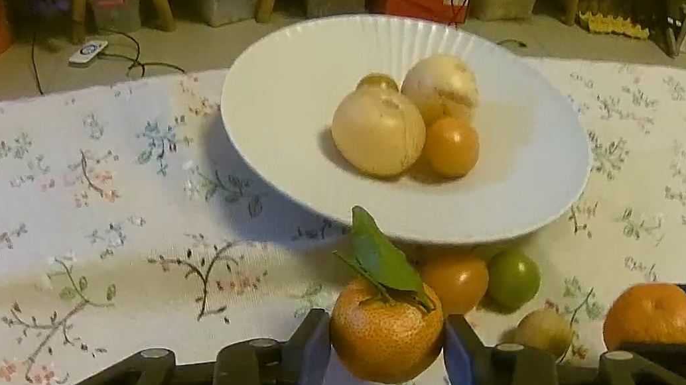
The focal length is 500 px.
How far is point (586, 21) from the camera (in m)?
1.32
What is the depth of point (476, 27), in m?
1.20
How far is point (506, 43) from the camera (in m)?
1.17
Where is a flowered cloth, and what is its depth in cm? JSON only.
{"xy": [60, 236], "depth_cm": 20.5}
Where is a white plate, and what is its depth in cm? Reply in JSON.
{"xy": [284, 89], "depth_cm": 28.7}
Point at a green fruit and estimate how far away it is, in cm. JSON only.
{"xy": [513, 272], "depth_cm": 22.5}
